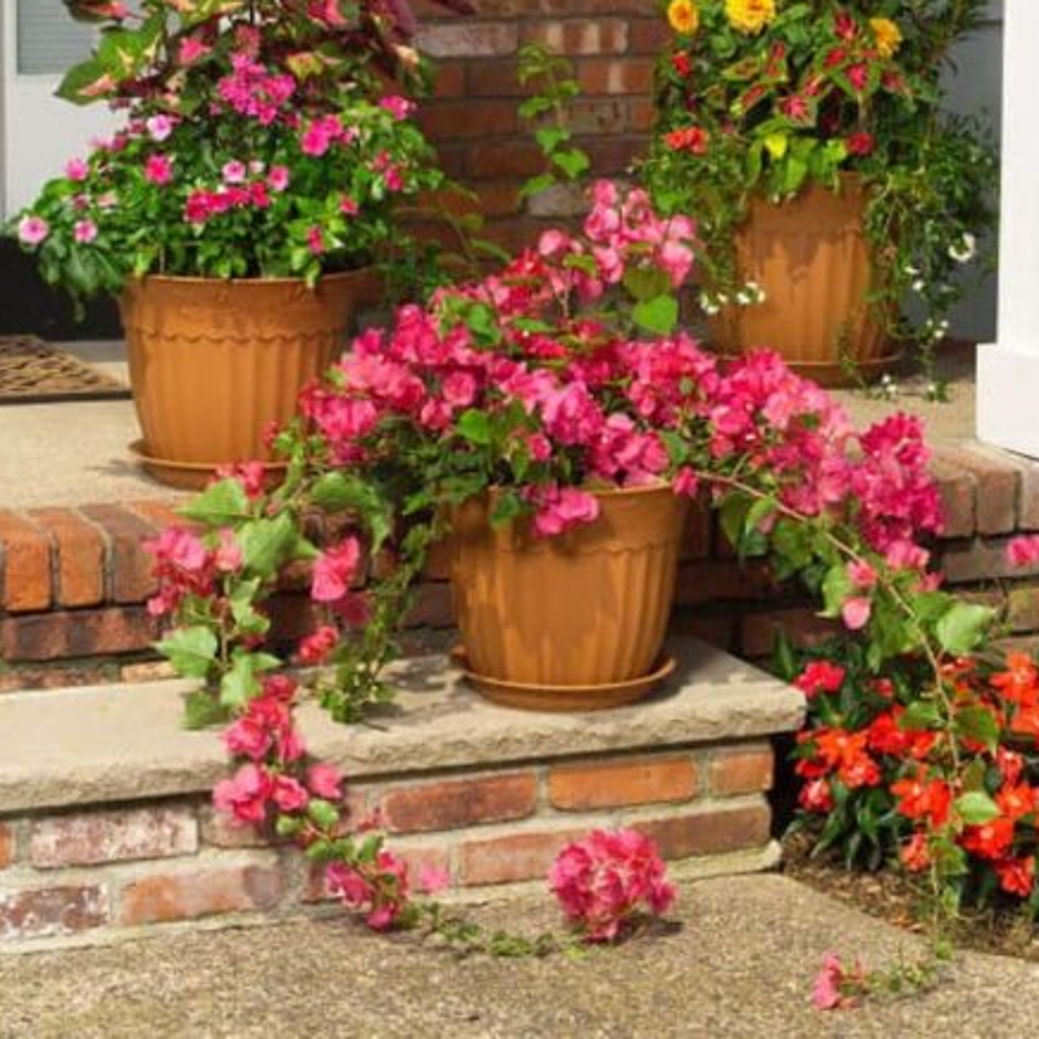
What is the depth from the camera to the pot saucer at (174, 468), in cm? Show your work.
Edges: (130, 448), (215, 478)
Physical span across the line of sight ~ 13.4 cm
Span in the image = sqrt((215 - 130)**2 + (478 - 448)**2) = 90 px
Focal length ~ 2970 px
Distance from the camera = focal length * physical span / span in the image = 2970 * 13.4 / 90 = 442.2 cm
